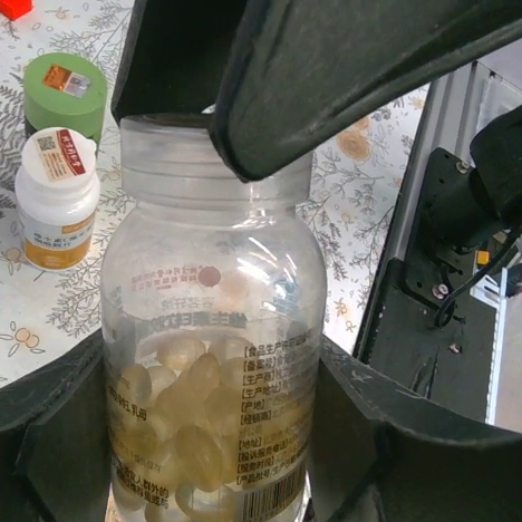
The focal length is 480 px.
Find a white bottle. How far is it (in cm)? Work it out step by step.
Location: (56, 179)
Edge pixels: (17, 203), (99, 194)
Apparent size = √((99 - 17)² + (203 - 194)²) = 82 px
Actual size ≈ 4.7 cm
Depth = focal length × actual size / apparent size = 480 × 4.7 / 82 = 27.5 cm
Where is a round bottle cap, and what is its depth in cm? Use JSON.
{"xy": [66, 83], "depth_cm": 28.8}
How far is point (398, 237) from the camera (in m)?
0.469
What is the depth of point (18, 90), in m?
0.402
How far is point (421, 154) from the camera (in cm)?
53.6
